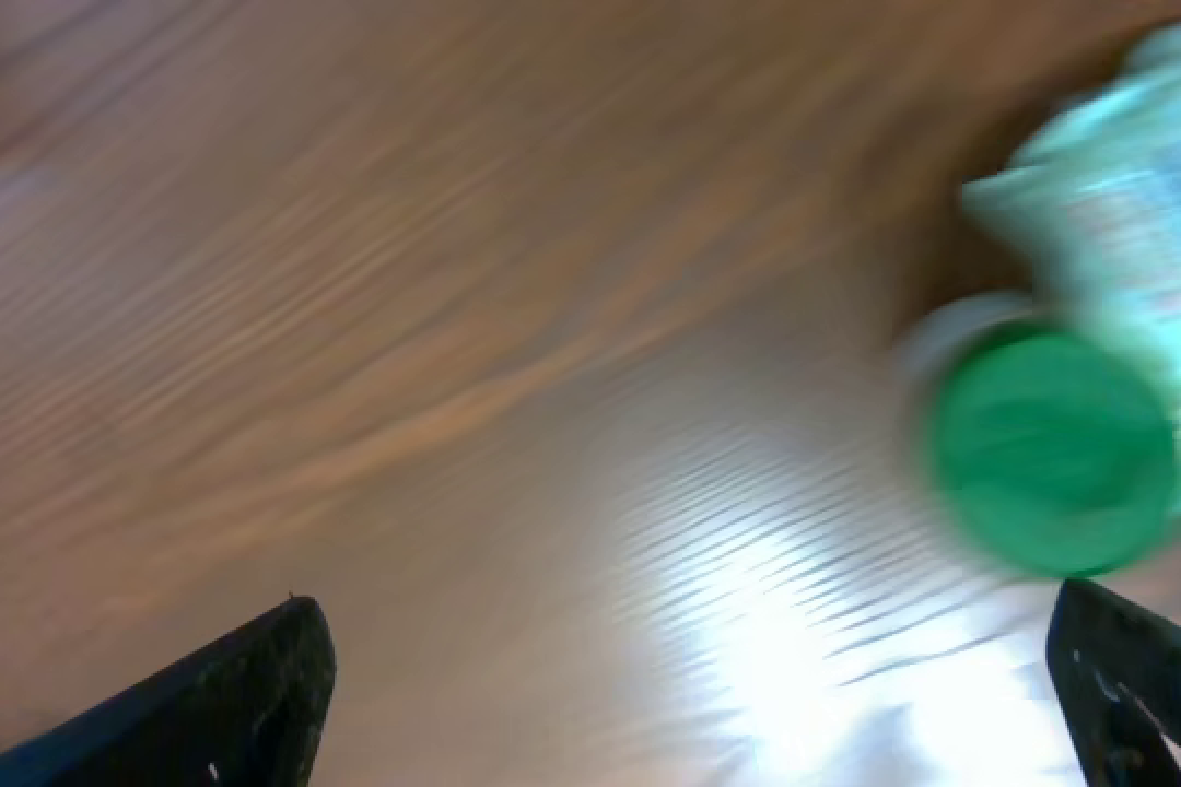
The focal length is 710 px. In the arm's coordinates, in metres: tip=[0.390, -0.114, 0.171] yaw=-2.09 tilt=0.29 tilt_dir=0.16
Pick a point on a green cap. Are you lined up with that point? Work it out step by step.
Green cap: at (1055, 451)
Spot straight below the gripper: (767, 389)
Offset right in the picture ~ 0.079 m
Offset up in the picture ~ 0.003 m
Picture right, in the arm's axes = (cos(yaw), sin(yaw)) = (cos(-2.09), sin(-2.09)) = (-0.496, -0.868)
Picture up, in the arm's axes = (-sin(yaw), cos(yaw)) = (0.868, -0.496)
Move = offset right * picture right + offset up * picture up = 0.079 * (-0.496, -0.868) + 0.003 * (0.868, -0.496) = (-0.037, -0.070) m
Goal = tip + move = (0.390, -0.114) + (-0.037, -0.070) = (0.353, -0.184) m
Distance to move = sqrt((-0.037)**2 + (-0.070)**2) = 0.079 m
Lined up (within 0.02 m)? 0.079 >= 0.02, so no
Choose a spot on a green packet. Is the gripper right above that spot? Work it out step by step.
Green packet: at (1175, 204)
Spot straight below the gripper: (767, 389)
Offset right in the picture ~ 0.128 m
Offset up in the picture ~ 0.068 m
Picture right, in the arm's axes = (cos(yaw), sin(yaw)) = (cos(-2.09), sin(-2.09)) = (-0.496, -0.868)
Picture up, in the arm's axes = (-sin(yaw), cos(yaw)) = (0.868, -0.496)
Move = offset right * picture right + offset up * picture up = 0.128 * (-0.496, -0.868) + 0.068 * (0.868, -0.496) = (-0.004, -0.145) m
Goal = tip + move = (0.390, -0.114) + (-0.004, -0.145) = (0.386, -0.259) m
Distance to move = sqrt((-0.004)**2 + (-0.145)**2) = 0.145 m
Lined up (within 0.02 m)? 0.145 >= 0.02, so no
